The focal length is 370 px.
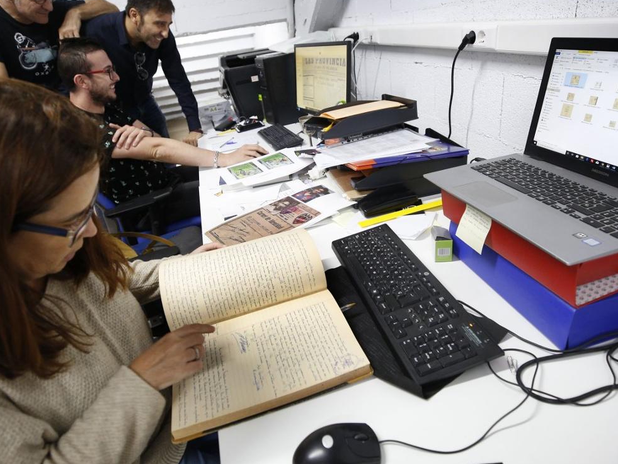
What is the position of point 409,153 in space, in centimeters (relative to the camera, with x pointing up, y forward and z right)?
(23, 112, 29)

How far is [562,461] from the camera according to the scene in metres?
0.50

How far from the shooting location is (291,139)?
175cm

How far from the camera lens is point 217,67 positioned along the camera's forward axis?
3223 millimetres

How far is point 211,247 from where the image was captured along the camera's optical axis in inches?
37.7

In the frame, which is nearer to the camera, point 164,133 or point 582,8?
point 582,8

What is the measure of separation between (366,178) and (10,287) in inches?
34.7

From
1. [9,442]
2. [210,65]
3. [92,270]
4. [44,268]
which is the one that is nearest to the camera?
[9,442]

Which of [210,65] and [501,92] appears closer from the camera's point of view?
[501,92]

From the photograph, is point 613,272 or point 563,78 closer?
point 613,272

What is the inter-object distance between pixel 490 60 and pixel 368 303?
893 mm

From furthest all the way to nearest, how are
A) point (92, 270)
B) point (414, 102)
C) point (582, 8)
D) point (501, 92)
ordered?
point (414, 102)
point (501, 92)
point (582, 8)
point (92, 270)

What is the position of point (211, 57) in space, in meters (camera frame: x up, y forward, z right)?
(1.53, 3.15, -0.87)

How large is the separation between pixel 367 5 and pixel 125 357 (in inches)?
76.0

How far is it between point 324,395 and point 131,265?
58cm

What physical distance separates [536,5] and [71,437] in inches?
53.4

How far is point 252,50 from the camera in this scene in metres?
2.73

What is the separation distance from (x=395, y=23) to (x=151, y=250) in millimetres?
1413

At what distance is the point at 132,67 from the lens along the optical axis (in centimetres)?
205

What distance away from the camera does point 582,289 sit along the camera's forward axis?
0.62 metres

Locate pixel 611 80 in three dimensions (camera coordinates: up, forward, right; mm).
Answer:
(277, 718, 546)

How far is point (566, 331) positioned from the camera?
2.04ft

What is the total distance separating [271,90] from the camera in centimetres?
207
